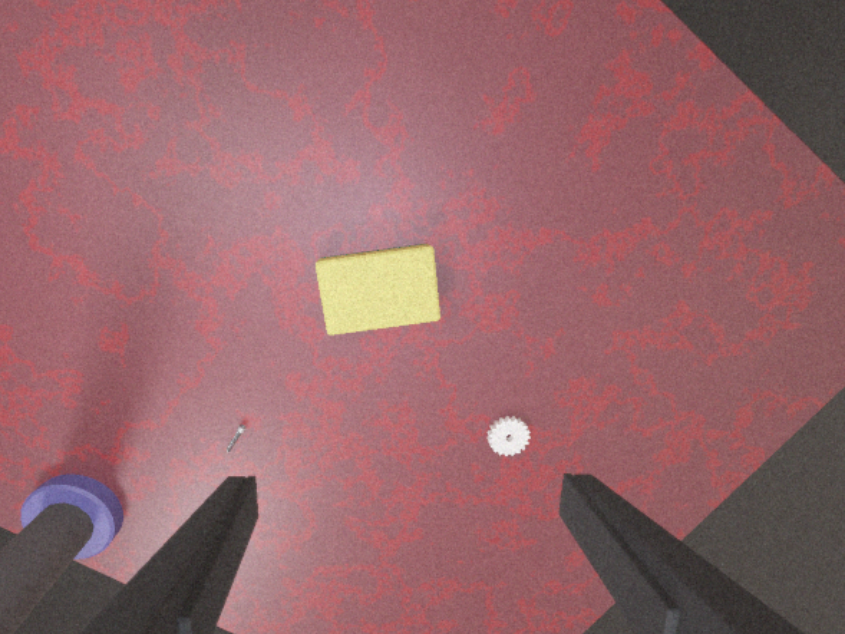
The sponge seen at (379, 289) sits 10.6 inches from the gripper's fingertips.
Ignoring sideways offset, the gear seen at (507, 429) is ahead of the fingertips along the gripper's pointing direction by 11.8 inches.
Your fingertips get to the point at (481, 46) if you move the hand 3.0 inches to the right, 7.9 inches up and 11.3 inches forward.
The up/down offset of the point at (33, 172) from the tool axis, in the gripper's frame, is 4.2 inches up.
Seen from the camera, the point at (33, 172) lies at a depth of 14.1 inches.
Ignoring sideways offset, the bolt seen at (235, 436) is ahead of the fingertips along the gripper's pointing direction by 11.8 inches.
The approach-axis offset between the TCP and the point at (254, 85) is 11.4 inches.
